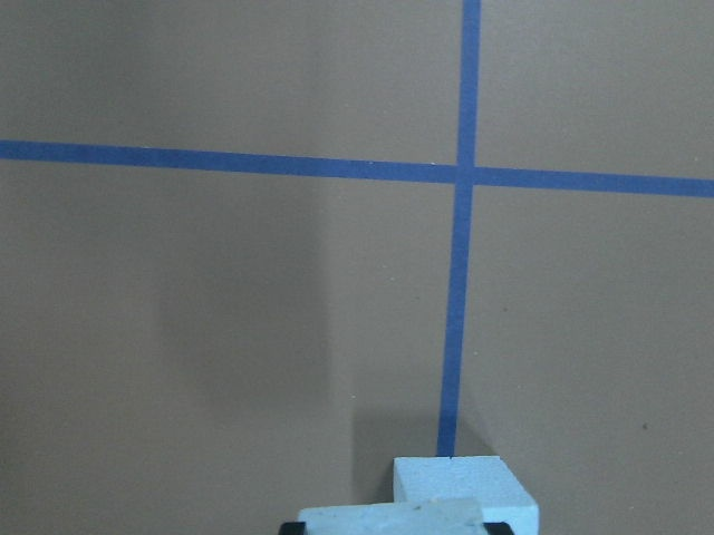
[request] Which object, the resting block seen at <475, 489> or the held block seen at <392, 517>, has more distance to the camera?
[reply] The farther one is the resting block.
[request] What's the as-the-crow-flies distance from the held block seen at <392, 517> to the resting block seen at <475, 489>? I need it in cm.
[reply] ~8.9 centimetres
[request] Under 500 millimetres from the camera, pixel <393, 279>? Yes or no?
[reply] yes
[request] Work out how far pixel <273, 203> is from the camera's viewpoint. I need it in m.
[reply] It's roughly 0.261 metres from the lens.
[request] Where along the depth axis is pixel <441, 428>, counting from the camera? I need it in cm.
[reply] Its depth is about 26.9 centimetres.
